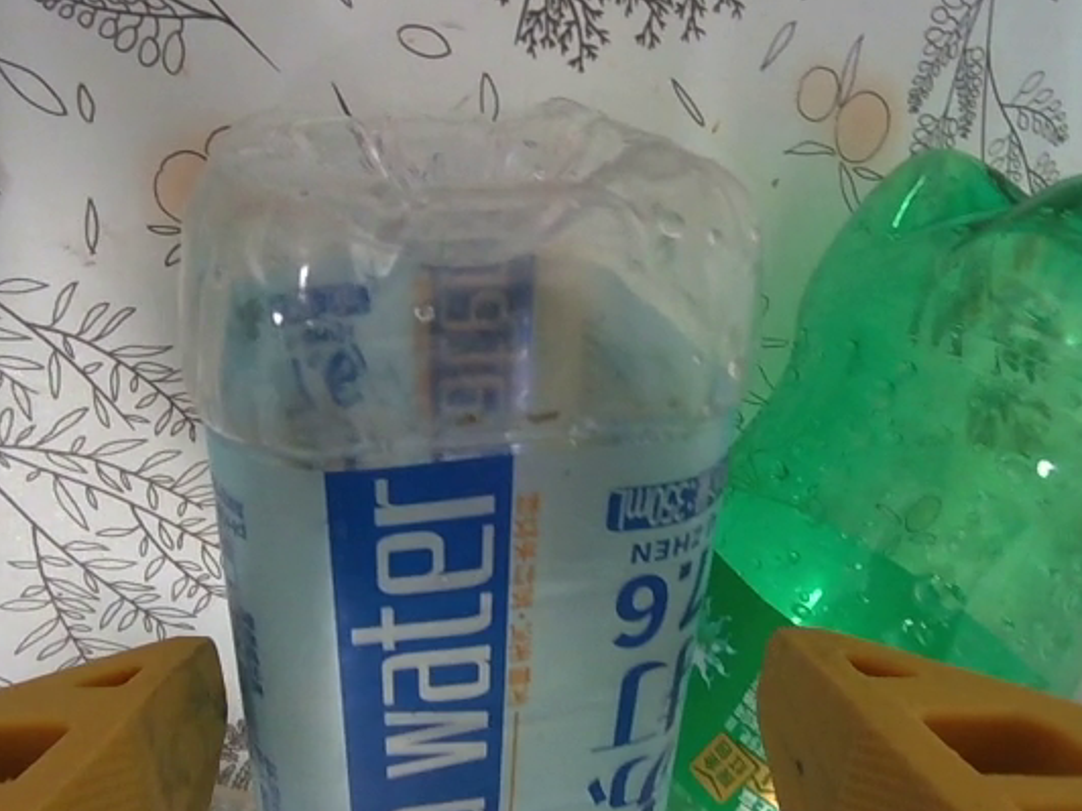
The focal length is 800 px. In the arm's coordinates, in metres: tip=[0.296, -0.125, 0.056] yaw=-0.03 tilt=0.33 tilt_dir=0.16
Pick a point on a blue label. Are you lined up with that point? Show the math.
Blue label: pixel (424, 744)
Spot straight below the gripper: (491, 672)
Offset right in the image ≈ -0.010 m
Offset up in the image ≈ -0.001 m
Image right, in the arm's axes = (cos(yaw), sin(yaw)) = (cos(-0.03), sin(-0.03)) = (1.000, -0.030)
Image up, in the arm's axes = (-sin(yaw), cos(yaw)) = (0.030, 1.000)
Move = offset right × image right + offset up × image up = -0.010 × (1.000, -0.030) + (-0.001) × (0.030, 1.000) = (-0.010, -0.001) m
New position = tip + move = (0.296, -0.125) + (-0.010, -0.001) = (0.286, -0.126) m
Distance to move = √((-0.010)² + (-0.001)²) = 0.010 m
Lined up (within 0.02 m)? 0.010 < 0.02, so yes
